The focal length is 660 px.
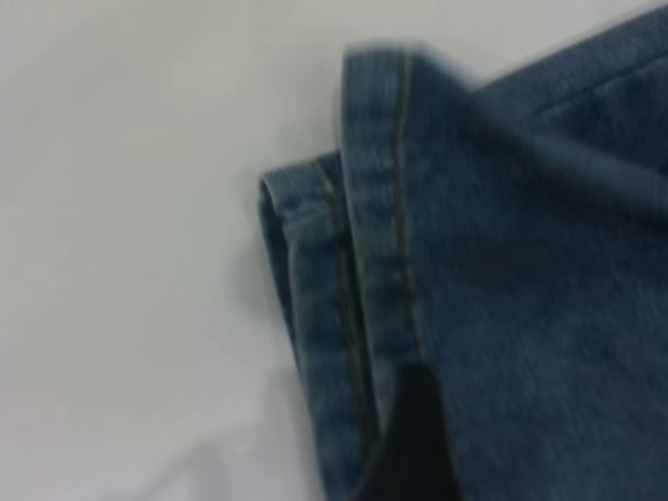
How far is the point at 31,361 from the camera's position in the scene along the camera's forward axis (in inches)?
6.61

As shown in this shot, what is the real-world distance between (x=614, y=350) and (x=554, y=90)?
6.7 cm

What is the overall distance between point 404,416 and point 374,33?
114mm

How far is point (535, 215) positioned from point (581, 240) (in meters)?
0.013

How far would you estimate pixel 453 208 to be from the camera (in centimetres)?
16.7

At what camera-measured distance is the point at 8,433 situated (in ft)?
0.539

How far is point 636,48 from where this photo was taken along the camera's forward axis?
17.4cm

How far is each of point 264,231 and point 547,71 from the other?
84 mm

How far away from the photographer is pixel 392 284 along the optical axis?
0.534 feet

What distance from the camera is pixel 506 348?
15.9 centimetres

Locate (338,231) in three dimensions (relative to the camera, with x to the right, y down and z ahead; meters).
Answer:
(0.001, -0.005, 0.165)

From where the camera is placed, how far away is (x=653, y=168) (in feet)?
0.546

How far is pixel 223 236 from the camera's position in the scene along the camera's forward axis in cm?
17.1

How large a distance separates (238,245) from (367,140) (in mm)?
43

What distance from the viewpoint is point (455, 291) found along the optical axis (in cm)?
16.3

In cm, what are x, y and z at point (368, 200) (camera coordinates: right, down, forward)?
(0.9, -1.3, 16.6)

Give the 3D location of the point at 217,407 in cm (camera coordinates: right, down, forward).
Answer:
(-2.8, 3.8, 16.2)

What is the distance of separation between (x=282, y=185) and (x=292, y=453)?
0.066 meters
